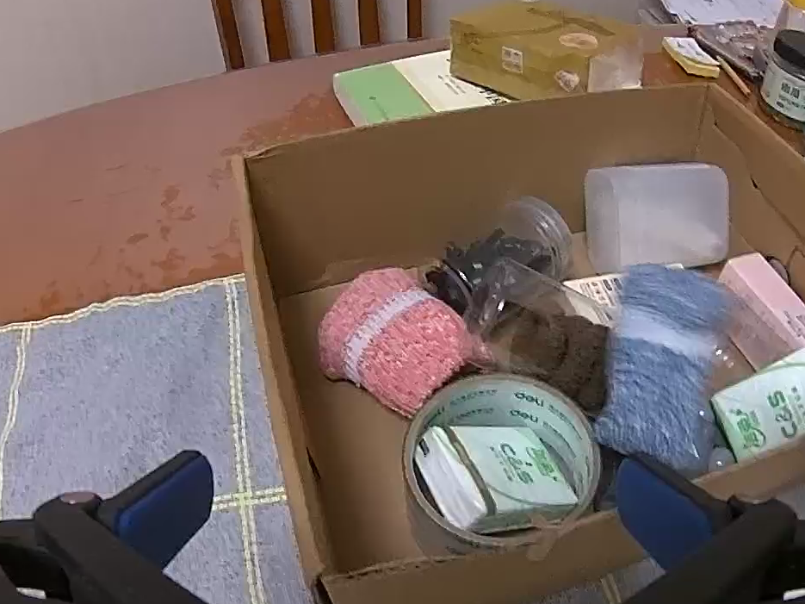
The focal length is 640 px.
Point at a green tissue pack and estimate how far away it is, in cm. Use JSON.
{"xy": [501, 473], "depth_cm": 23.1}
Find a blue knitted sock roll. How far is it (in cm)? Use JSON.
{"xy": [656, 382], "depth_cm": 23.1}
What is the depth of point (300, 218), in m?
0.303
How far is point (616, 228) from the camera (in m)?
0.318
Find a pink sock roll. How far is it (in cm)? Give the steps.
Position in the image: (393, 339)
Opposite edges: (353, 384), (431, 295)
Apparent size = sqrt((431 - 353)^2 + (384 - 295)^2) = 118 px
Actual size ≈ 5.5 cm
Depth = focal length * actual size / apparent size = 640 * 5.5 / 118 = 29.8 cm
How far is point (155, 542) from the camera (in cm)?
10.4
